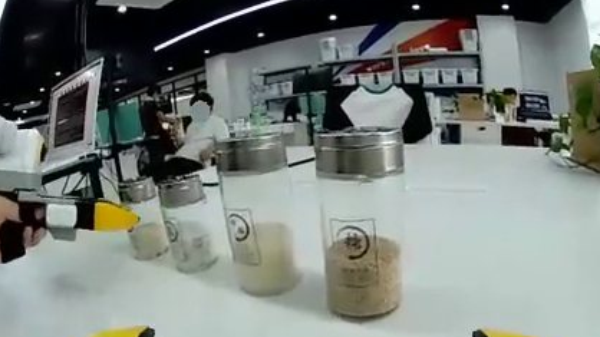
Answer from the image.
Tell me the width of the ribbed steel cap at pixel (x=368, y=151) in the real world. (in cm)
~2.5 cm
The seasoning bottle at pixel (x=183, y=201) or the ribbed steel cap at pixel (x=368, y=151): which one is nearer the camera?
the ribbed steel cap
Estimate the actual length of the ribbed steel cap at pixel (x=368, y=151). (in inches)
~1.9 in
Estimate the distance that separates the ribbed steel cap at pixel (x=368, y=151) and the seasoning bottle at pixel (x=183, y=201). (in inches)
~6.9 in
